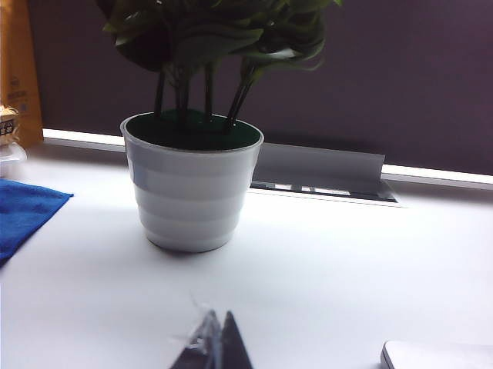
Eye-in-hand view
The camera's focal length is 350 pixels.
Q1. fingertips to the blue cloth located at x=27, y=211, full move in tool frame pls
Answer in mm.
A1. left by 281 mm, down by 167 mm and forward by 308 mm

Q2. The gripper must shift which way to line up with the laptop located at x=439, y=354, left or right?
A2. right

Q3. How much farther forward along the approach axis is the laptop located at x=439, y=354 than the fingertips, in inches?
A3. 4.8 in

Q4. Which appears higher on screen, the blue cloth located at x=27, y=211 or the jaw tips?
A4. the blue cloth located at x=27, y=211

